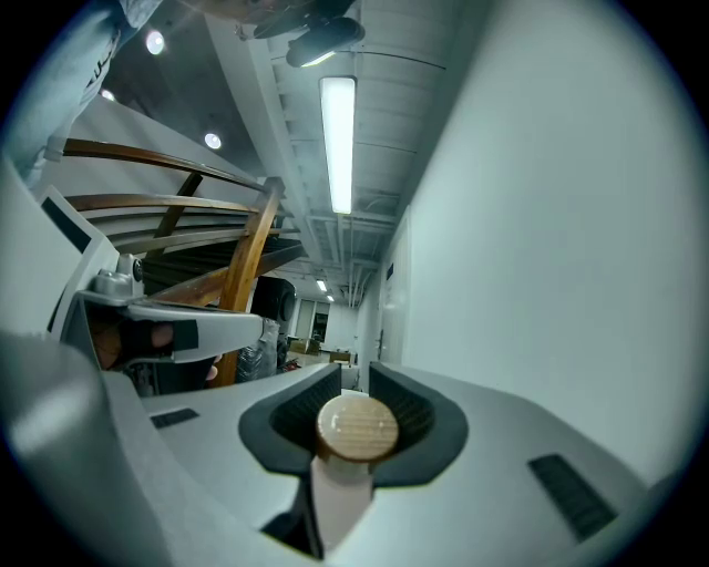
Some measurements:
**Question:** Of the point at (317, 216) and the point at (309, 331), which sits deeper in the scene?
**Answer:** The point at (309, 331)

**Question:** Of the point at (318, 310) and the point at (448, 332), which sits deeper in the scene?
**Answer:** The point at (318, 310)

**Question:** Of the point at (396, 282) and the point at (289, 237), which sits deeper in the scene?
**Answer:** The point at (289, 237)

